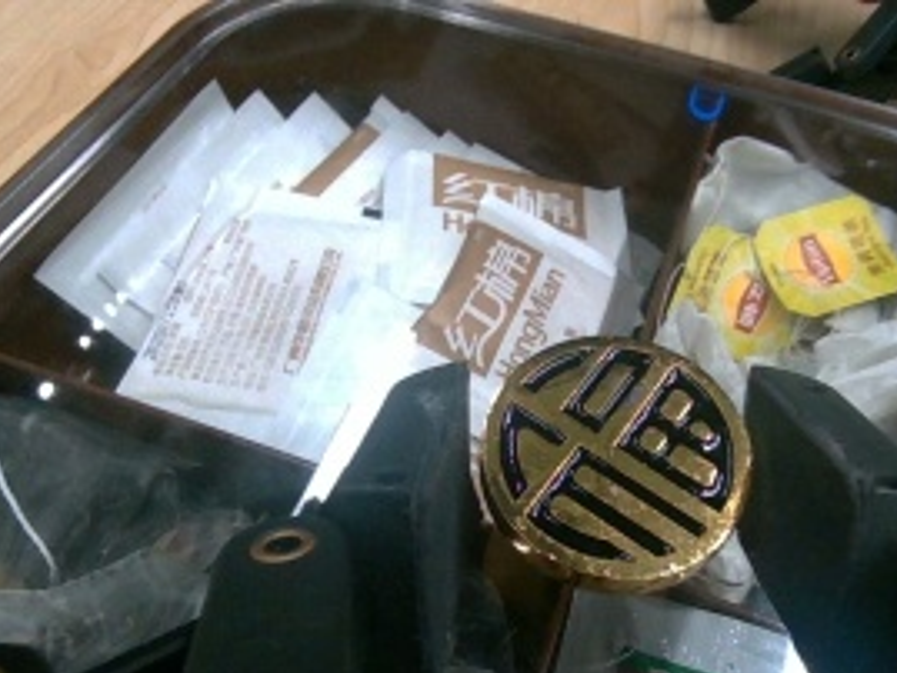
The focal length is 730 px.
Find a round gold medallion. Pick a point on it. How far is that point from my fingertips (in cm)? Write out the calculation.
Where the fingertips would meet: at (601, 448), depth ≈ 11.4 cm
Round gold medallion: at (615, 451), depth ≈ 9.0 cm
Forward = object depth - fingertip depth = 9.0 - 11.4 = -2.4 cm
Right of the fingertips ≈ 0.0 cm
Down from the fingertips ≈ -0.1 cm
Straight-line distance = sqrt(forward^2 + right^2 + down^2) = sqrt((-2.4)^2 + 0.0^2 + (-0.1)^2) = 2.4 cm
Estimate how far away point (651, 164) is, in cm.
20.1
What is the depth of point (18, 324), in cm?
14.2
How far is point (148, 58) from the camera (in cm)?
16.4
